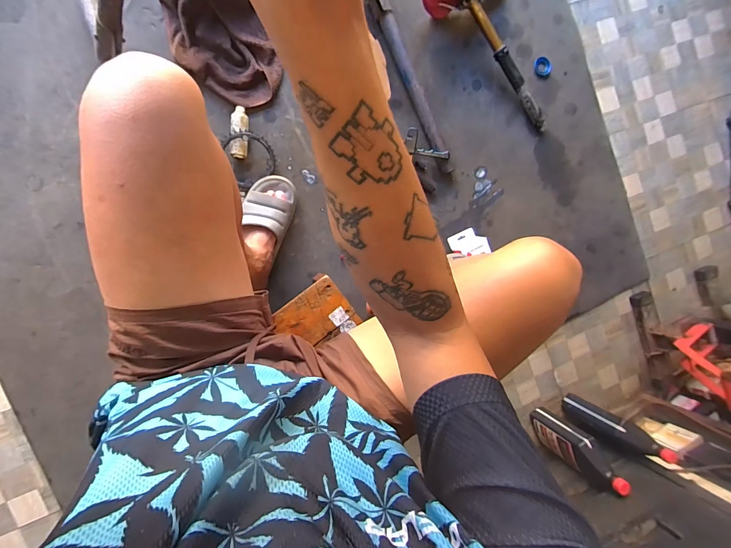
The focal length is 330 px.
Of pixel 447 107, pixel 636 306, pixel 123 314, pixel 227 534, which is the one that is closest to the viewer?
pixel 227 534

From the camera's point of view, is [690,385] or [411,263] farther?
[690,385]

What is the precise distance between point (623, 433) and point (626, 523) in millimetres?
210

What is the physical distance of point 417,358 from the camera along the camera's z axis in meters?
0.270

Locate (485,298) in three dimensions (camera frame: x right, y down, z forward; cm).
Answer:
(14.1, 2.9, 38.9)

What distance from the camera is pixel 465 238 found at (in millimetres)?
913

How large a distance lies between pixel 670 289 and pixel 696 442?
0.438 meters

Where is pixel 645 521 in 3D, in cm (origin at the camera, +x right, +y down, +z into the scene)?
(57.0, 50.4, 67.6)

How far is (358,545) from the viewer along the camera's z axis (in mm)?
222

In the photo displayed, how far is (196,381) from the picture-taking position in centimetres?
39.2

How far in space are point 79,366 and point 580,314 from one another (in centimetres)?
136.2

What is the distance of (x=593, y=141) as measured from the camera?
0.983 meters

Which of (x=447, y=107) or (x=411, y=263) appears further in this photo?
(x=447, y=107)

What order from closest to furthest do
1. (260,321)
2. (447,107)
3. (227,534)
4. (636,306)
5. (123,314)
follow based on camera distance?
(227,534) → (123,314) → (260,321) → (447,107) → (636,306)

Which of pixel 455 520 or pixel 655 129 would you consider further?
pixel 655 129

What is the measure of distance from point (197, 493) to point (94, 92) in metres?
0.374

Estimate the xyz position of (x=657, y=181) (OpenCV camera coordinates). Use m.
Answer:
(0.904, -0.286, 1.029)

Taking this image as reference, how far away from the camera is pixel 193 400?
14.26 inches

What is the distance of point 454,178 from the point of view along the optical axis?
919 mm

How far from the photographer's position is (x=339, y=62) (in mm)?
177

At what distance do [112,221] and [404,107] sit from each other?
0.782 m

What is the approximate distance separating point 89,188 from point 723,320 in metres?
1.544

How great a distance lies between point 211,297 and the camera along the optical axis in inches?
16.84
